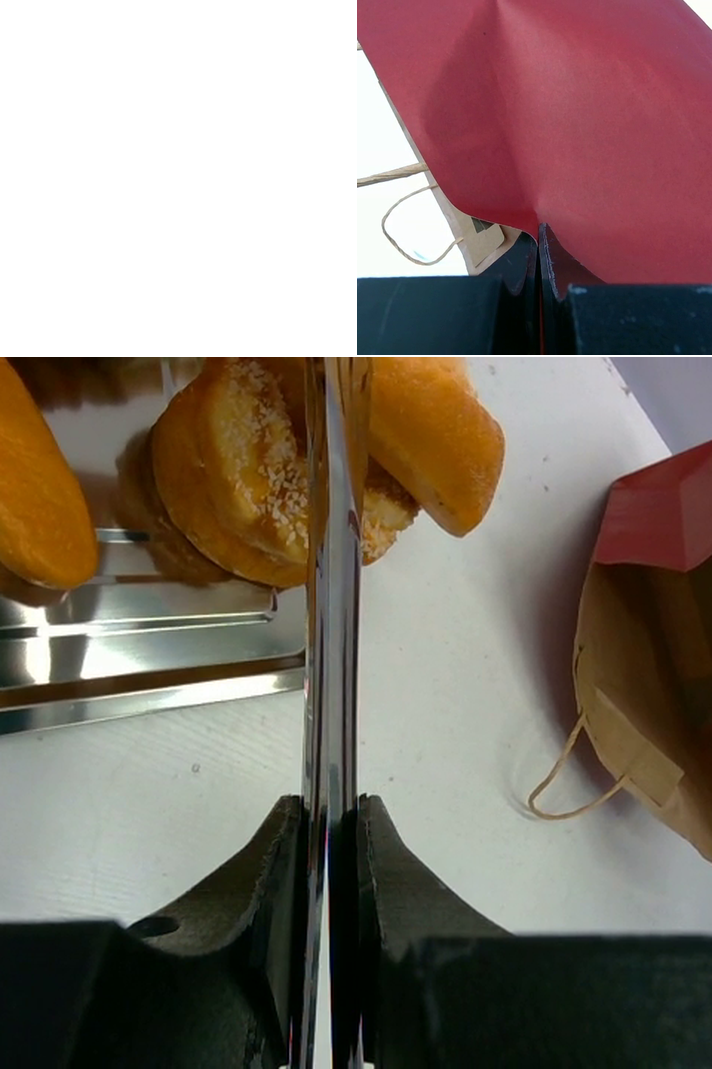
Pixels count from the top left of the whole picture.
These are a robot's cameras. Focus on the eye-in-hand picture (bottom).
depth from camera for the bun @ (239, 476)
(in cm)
23.8 centimeters
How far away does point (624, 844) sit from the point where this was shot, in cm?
56.1 centimeters
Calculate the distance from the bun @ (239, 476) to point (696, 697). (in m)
0.614 meters
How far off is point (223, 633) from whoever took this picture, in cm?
31.3 centimeters
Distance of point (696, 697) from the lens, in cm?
65.6 centimeters
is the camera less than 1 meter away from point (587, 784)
yes
